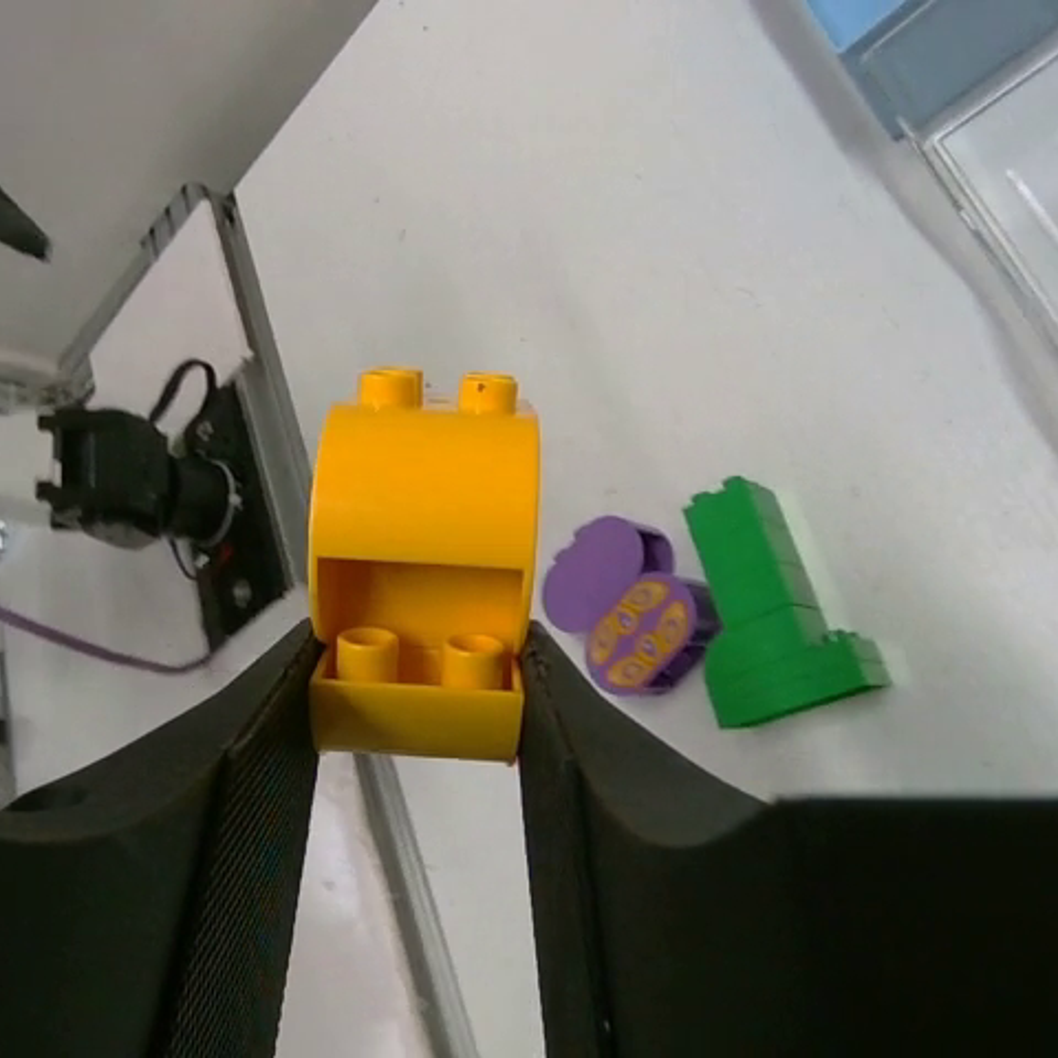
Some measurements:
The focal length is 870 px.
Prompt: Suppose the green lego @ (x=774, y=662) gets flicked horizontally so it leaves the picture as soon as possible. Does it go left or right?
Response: Right

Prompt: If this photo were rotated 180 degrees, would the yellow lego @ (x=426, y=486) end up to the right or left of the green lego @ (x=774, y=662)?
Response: Right

